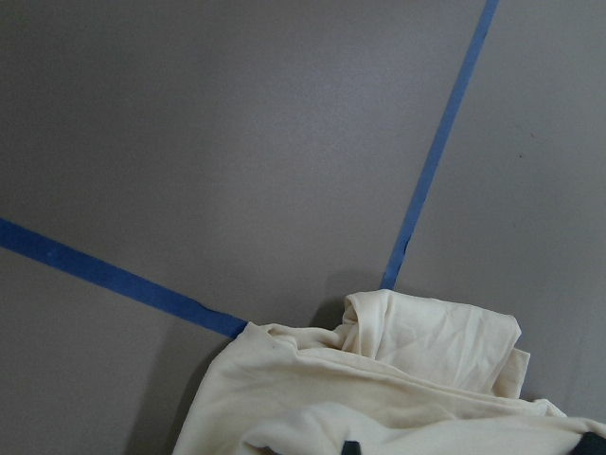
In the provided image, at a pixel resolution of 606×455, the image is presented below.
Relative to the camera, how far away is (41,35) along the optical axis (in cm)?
17.6

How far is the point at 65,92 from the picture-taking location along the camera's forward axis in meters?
0.181

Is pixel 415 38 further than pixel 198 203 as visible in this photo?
Yes

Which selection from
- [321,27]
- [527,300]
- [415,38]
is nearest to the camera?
[321,27]

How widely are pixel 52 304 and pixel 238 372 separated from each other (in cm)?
8.6

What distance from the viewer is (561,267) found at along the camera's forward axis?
0.343 meters

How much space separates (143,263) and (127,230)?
16 mm

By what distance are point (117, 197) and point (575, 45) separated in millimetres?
358

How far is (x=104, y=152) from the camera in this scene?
18.8 centimetres

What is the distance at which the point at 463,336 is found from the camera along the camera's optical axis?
0.274 meters

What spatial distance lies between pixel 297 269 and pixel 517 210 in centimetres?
18.2

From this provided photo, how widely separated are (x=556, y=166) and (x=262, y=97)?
24.4 centimetres

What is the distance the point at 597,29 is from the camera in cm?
36.1

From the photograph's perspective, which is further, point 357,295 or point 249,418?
point 357,295

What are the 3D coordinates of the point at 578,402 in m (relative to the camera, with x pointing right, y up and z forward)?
(0.224, -0.140, 0.357)

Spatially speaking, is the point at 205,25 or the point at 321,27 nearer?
the point at 205,25

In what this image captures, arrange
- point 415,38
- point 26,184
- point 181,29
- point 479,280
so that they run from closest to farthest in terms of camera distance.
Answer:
1. point 26,184
2. point 181,29
3. point 415,38
4. point 479,280

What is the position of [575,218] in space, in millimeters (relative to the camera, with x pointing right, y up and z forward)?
(216, 9, 350)

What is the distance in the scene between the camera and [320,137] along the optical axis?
23.8 cm

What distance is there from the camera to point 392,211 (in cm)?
26.2

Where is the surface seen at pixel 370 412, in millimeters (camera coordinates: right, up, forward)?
(37, -101, 244)

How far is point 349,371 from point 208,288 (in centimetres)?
8.8

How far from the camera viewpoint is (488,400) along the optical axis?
27.8 cm
